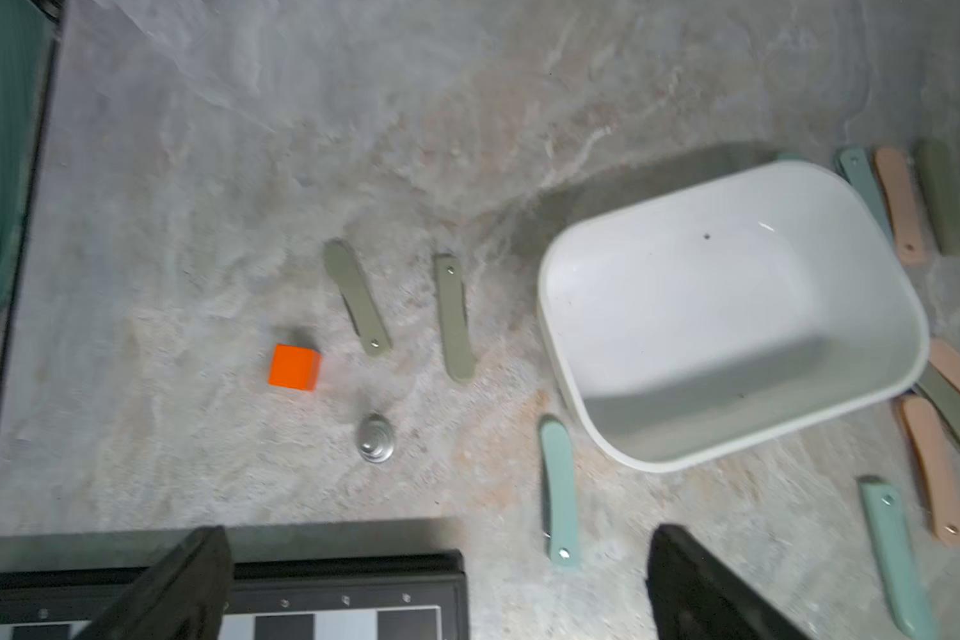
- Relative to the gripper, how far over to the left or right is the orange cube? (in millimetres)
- 102 millimeters to the left
